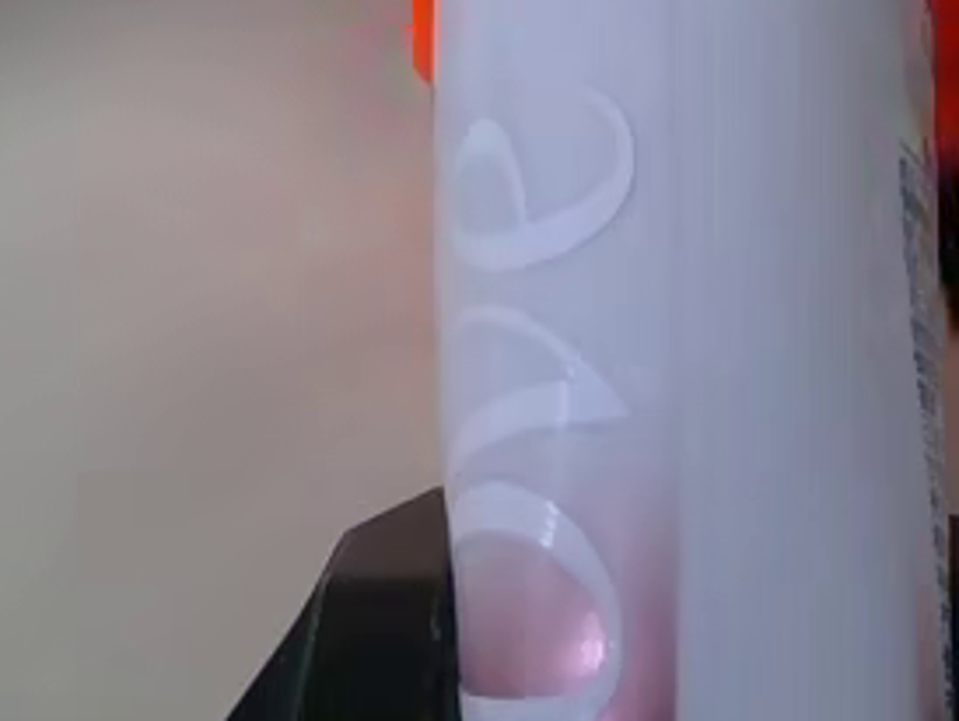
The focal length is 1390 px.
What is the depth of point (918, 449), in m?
0.070
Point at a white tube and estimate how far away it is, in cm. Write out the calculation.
Position in the image: (691, 327)
Edges: (447, 423), (937, 416)
Span in pixels = sqrt((937 - 447)**2 + (423 - 416)**2) = 490 px
Actual span ~ 2.5 cm
Distance = focal length * actual span / span in pixels = 1390 * 2.5 / 490 = 7.1 cm
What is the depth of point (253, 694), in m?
0.068
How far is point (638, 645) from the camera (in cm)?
6.3
